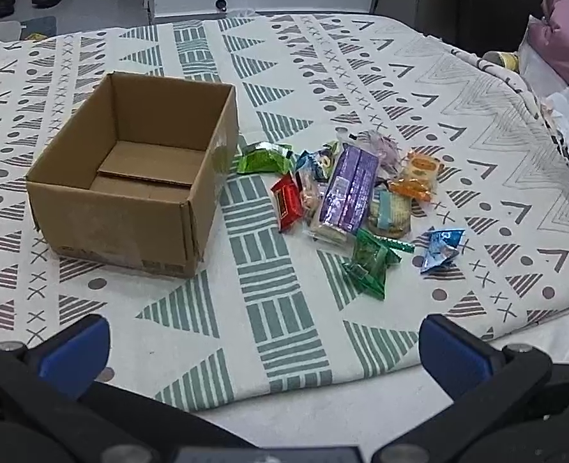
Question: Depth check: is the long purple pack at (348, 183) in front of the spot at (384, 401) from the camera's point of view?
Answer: no

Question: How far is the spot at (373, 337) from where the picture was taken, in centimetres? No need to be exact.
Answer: 42 centimetres, roughly.

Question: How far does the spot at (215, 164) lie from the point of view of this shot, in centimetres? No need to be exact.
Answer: I'd say 44 centimetres.

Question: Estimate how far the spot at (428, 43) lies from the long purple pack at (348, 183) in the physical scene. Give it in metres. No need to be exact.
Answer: Approximately 0.46 metres.

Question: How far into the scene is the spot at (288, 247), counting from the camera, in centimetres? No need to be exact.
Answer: The spot at (288, 247) sits about 47 centimetres away.

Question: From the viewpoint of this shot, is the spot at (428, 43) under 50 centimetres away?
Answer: no

